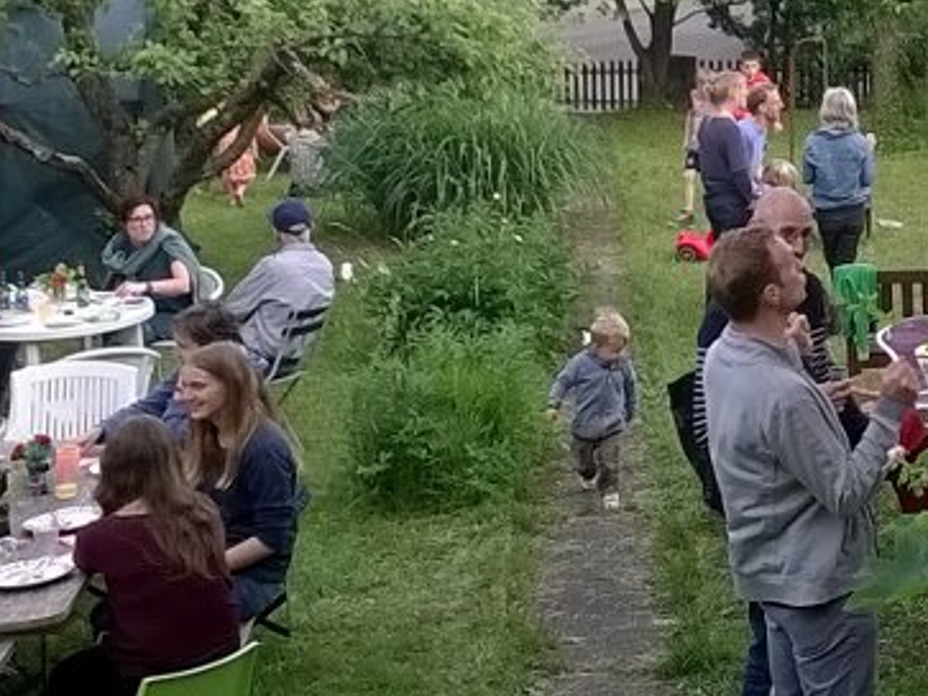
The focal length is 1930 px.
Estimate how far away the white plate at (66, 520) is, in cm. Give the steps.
Edges: (22, 523), (100, 517)
True size ≈ 23.9 cm
Size in pixels = √((100 - 22)² + (523 - 517)²) = 78 px
Depth = focal length × true size / size in pixels = 1930 × 23.9 / 78 = 591.4 cm
